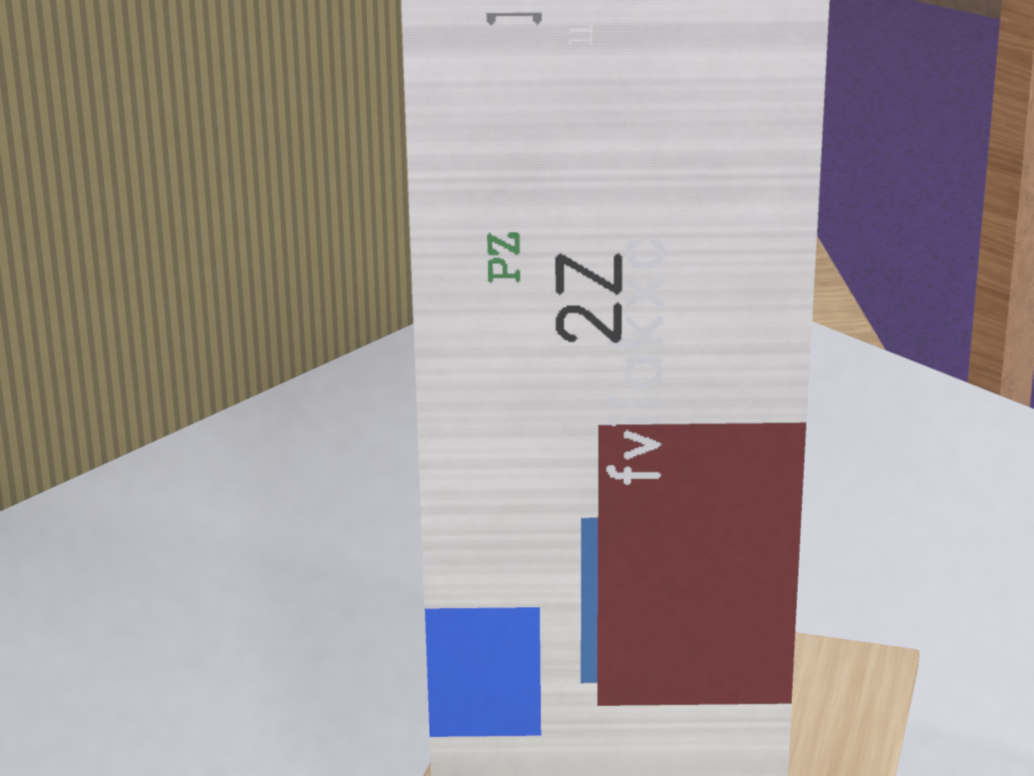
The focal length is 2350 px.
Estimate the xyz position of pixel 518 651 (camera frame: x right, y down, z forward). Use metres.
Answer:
(0.000, 0.053, 0.471)

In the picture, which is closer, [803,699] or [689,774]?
[689,774]

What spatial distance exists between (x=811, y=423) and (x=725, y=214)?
0.882 m

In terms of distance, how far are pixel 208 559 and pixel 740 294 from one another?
2.568 feet

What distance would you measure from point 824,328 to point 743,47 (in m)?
0.997

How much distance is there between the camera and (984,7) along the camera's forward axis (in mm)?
4619

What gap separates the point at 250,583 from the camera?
3.818ft

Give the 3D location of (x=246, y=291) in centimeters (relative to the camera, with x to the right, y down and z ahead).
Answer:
(-15.0, -5.3, 130.1)

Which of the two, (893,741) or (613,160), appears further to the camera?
(893,741)

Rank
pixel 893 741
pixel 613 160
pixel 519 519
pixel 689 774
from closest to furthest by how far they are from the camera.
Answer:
pixel 613 160
pixel 519 519
pixel 689 774
pixel 893 741

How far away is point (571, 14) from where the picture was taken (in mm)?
407

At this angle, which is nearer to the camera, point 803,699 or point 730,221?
point 730,221

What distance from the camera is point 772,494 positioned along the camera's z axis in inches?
17.86

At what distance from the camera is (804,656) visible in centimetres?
58.2

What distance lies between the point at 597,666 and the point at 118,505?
790mm

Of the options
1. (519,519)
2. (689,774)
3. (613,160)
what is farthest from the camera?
(689,774)

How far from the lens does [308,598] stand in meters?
1.151

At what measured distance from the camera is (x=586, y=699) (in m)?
0.477

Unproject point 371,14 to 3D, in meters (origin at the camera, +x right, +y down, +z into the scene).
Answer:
(-0.080, -0.207, 1.299)

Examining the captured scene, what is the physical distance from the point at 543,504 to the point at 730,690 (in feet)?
0.191

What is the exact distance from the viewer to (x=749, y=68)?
1.351ft

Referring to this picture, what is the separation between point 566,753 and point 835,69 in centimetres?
399.9

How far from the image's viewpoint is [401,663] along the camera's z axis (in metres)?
1.102
